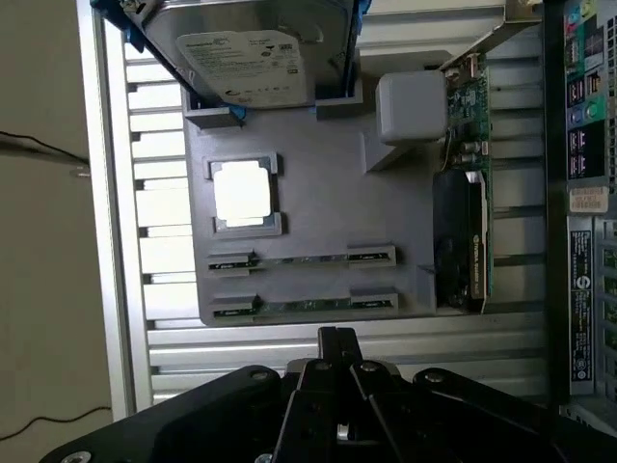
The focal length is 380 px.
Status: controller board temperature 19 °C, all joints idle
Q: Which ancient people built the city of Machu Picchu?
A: The Inca
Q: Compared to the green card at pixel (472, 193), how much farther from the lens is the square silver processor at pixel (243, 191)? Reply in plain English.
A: The depth of the square silver processor at pixel (243, 191) exceeds that of the green card at pixel (472, 193) by 6.6 centimeters.
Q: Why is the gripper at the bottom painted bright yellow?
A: The gripper at the bottom is actually black, not yellow.
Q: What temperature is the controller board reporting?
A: 19 °C
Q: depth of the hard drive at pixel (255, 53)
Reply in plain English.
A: The estimated depth of the hard drive at pixel (255, 53) from the camera is 20.3 centimeters.
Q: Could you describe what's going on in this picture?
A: Looking down past a black gripper, you can see a grey fixture plate holding computer parts, including a hard drive, a square silver chip, two thin memory sticks and a green circuit board. The plate rests on a ribbed metal surface. More computer hardware is partly visible along the right edge.
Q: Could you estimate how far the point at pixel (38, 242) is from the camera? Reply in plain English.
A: The distance between the lens and the point at pixel (38, 242) is 121.2 centimeters.
